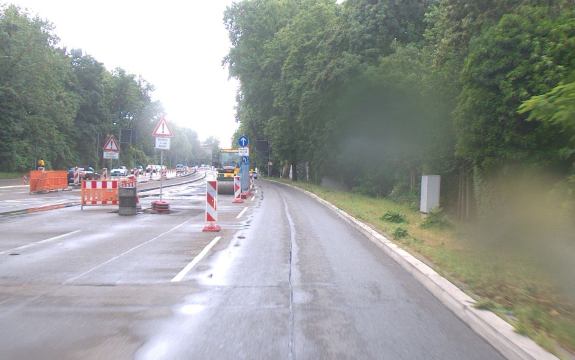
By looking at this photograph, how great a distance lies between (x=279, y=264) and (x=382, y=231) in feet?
16.4

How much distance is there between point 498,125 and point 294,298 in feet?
29.4

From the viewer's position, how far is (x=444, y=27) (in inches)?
834

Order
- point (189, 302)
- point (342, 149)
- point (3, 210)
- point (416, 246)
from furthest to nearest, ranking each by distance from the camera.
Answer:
point (342, 149), point (3, 210), point (416, 246), point (189, 302)

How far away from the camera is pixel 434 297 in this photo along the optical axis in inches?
311

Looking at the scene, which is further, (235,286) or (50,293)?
(235,286)

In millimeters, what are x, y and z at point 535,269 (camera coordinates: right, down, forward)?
(3374, 1162, 8470)

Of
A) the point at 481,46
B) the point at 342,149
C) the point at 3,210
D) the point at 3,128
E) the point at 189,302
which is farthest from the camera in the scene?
the point at 3,128

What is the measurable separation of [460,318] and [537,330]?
1.39m

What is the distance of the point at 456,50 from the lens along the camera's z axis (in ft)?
70.5

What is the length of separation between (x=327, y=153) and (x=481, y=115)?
35024mm

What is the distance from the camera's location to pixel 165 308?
7.09 m

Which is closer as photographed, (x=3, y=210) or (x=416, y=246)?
(x=416, y=246)

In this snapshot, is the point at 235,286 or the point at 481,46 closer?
the point at 235,286

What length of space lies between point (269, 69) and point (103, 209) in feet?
181

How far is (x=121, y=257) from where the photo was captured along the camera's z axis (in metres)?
11.4

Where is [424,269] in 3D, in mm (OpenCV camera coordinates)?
(1996, 1242, 9165)

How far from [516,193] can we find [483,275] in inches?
319

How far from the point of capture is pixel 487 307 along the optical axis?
660 centimetres

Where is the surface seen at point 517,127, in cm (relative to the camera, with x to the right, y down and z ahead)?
(538, -116, 1452)

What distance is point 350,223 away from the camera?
752 inches

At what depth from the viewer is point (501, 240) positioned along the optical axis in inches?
558

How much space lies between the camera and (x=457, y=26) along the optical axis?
18264 mm
